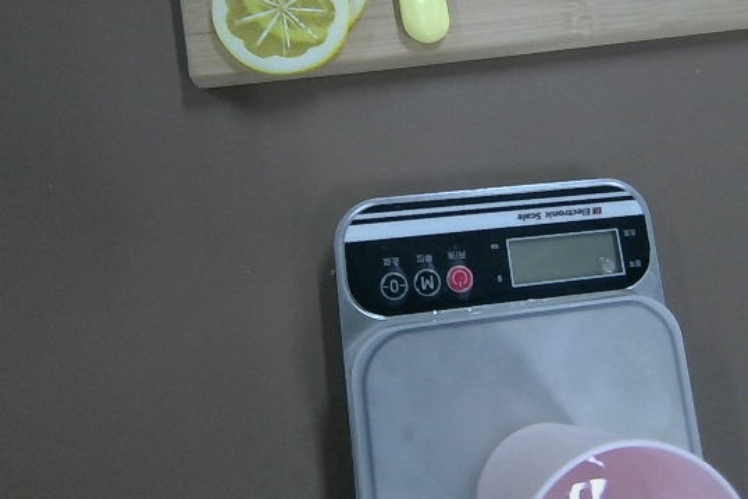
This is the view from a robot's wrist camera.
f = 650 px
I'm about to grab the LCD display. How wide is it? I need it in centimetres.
2.2 centimeters
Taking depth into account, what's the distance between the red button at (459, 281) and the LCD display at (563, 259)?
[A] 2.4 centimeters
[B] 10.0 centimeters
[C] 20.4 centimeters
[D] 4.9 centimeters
[D]
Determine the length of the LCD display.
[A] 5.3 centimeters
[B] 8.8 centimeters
[A]
